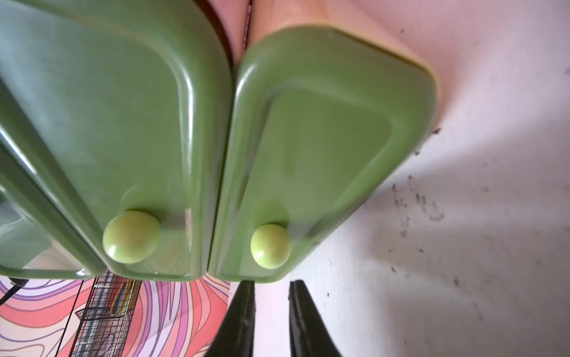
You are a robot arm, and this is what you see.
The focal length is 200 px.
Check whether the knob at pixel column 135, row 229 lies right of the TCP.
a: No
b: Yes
a
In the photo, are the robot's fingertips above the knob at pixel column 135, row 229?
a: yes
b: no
b
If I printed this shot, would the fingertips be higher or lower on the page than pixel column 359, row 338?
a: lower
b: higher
b
